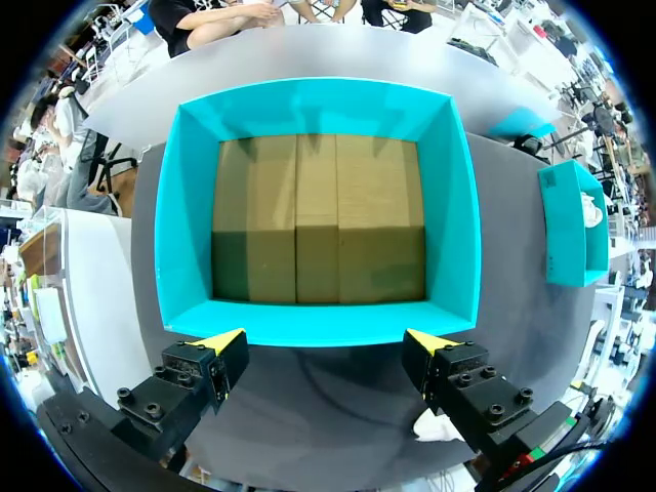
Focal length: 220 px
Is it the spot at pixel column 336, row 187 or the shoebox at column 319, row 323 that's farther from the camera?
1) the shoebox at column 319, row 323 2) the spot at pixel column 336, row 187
2) the spot at pixel column 336, row 187
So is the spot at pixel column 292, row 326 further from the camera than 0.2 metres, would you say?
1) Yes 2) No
1) Yes
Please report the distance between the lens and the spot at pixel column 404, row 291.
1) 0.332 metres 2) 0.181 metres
1) 0.332 metres
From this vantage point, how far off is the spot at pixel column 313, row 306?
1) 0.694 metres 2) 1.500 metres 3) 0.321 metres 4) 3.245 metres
3) 0.321 metres
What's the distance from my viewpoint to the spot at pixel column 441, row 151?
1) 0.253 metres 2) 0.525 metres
1) 0.253 metres
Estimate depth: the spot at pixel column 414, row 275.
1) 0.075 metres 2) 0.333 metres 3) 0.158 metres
2) 0.333 metres
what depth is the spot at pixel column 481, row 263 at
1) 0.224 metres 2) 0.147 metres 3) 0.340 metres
3) 0.340 metres
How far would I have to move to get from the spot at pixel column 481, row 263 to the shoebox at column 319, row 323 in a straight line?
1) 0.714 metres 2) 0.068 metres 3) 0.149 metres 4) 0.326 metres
4) 0.326 metres
